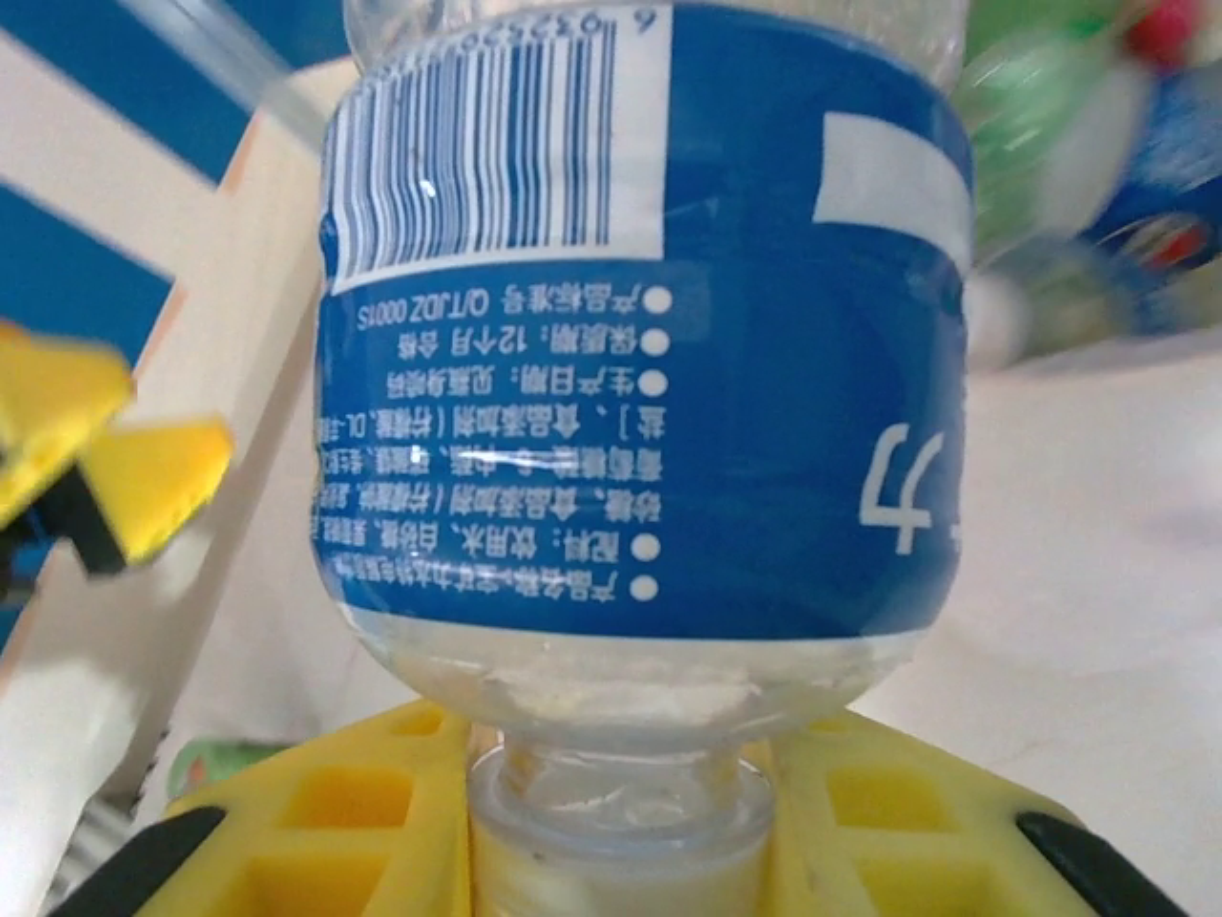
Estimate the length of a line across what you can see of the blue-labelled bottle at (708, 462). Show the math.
Real size ≈ 6.3 cm
Endpoints: (319, 453), (958, 468)
Size in the image = √((958 − 319)² + (468 − 453)²) = 639 px
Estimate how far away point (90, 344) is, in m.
0.679
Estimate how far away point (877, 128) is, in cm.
6.3
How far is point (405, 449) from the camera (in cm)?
6.5
